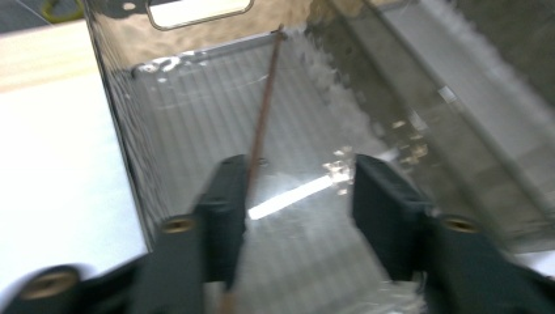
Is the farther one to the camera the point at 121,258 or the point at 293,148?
the point at 293,148

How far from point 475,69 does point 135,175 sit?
0.33m

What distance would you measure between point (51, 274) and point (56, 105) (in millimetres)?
223

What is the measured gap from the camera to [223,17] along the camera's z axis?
0.25 m

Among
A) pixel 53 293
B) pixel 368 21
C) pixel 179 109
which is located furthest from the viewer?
pixel 179 109

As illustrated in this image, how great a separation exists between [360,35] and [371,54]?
21 mm

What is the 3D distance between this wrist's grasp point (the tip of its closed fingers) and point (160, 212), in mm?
107

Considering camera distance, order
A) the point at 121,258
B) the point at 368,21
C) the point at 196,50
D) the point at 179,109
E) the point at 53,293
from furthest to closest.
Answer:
1. the point at 196,50
2. the point at 179,109
3. the point at 368,21
4. the point at 121,258
5. the point at 53,293

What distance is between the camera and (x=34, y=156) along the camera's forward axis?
20.5cm

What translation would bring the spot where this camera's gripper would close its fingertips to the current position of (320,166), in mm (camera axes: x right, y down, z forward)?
(24, 1, 111)

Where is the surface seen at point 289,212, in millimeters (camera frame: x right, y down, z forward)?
(10, 41, 206)

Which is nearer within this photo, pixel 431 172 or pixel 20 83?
pixel 431 172

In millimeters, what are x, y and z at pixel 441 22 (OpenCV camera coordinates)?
(184, -149, 312)

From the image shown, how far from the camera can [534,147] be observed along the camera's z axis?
0.25m

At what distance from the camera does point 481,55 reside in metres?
0.29

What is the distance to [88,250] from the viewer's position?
181 mm

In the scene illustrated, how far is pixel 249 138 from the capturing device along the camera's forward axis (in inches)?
8.98

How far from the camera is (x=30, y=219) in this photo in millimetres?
186

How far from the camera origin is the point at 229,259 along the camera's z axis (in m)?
0.07

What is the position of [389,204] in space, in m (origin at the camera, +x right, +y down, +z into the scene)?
(0.030, 0.013, 0.075)

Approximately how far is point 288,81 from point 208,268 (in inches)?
8.24

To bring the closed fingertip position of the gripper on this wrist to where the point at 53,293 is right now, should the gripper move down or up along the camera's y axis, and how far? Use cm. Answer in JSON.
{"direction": "down", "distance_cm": 1.8}

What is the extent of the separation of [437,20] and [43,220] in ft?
1.34

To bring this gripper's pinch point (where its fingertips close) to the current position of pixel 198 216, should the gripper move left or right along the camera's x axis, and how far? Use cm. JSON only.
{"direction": "left", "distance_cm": 3.0}

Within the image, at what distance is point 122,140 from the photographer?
0.444 feet

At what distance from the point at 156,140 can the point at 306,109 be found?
126mm
